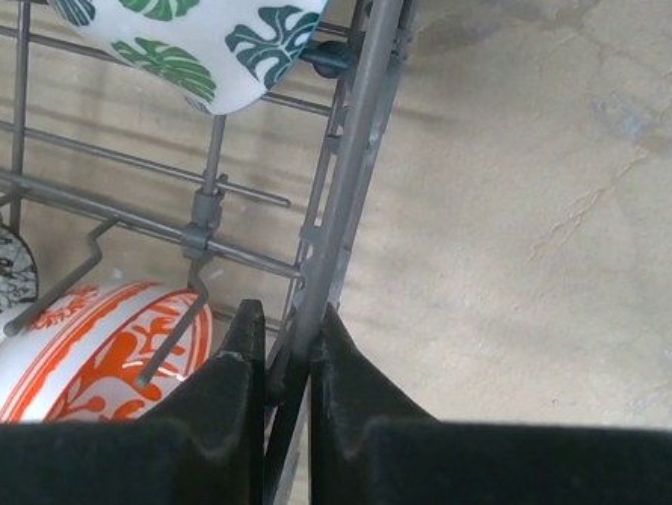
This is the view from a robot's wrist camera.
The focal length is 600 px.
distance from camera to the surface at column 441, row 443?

0.035m

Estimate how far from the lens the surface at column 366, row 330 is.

0.289m

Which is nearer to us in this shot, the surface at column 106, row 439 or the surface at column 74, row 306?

The surface at column 106, row 439

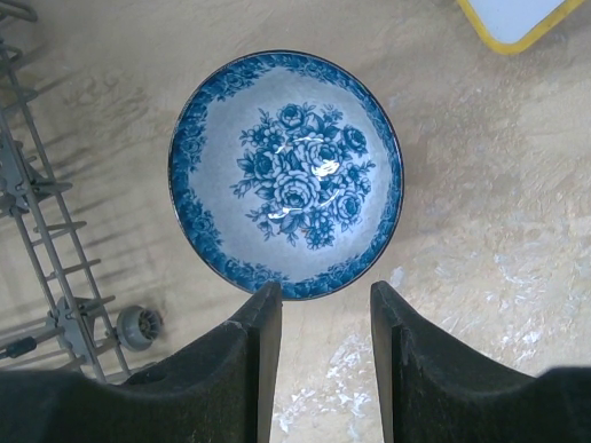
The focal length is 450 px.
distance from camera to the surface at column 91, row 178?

0.376m

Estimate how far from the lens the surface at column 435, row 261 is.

0.299m

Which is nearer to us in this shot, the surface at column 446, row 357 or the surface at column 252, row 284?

The surface at column 446, row 357

